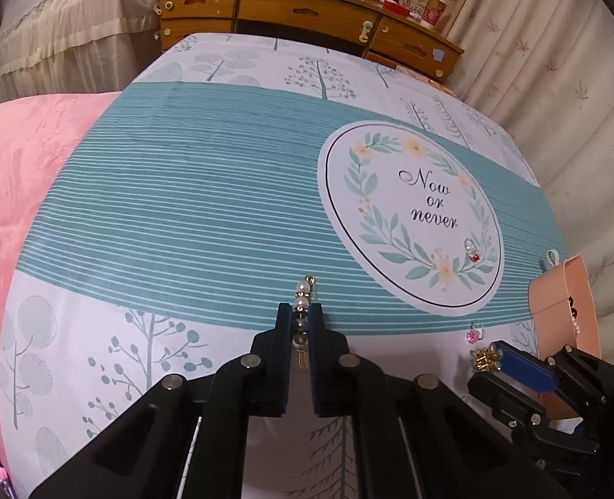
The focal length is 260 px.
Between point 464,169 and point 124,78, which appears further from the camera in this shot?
point 124,78

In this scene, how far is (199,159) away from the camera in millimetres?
169

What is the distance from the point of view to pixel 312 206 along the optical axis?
0.17m

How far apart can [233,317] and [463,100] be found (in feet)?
3.44

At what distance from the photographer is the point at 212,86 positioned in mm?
215

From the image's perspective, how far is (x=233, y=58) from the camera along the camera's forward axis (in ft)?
0.83

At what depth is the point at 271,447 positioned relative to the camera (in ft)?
0.33

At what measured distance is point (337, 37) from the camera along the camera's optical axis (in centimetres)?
69.4

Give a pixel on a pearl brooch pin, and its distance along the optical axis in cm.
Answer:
[301, 295], 14.0 cm

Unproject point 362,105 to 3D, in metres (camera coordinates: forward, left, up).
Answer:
(0.254, -0.064, 0.163)

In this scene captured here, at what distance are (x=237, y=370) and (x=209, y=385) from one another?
1.2 centimetres

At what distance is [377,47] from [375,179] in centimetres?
87.5

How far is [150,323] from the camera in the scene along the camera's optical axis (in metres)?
0.12

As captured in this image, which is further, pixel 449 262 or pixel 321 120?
pixel 321 120

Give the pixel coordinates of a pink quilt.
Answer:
[19, 178]

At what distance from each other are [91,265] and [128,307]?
4.1 centimetres

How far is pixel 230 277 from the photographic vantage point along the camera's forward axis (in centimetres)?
13.8

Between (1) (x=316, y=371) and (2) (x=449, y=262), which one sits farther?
(2) (x=449, y=262)

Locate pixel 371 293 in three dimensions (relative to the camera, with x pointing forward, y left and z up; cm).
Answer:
(15.3, -4.0, -2.7)
